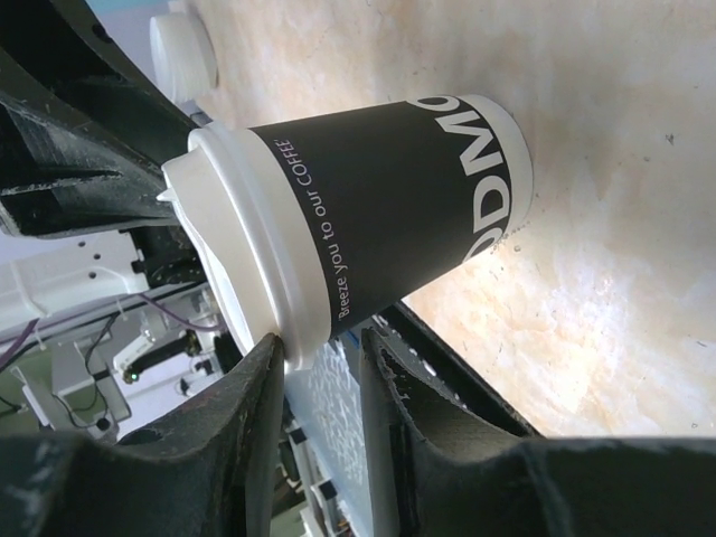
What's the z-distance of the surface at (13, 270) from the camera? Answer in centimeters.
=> 44.3
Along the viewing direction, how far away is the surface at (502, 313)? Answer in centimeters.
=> 23.1
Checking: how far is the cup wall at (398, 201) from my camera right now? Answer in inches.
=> 6.0
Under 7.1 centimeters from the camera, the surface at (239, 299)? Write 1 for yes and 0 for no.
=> 0
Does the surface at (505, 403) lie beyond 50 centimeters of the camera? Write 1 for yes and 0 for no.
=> 0
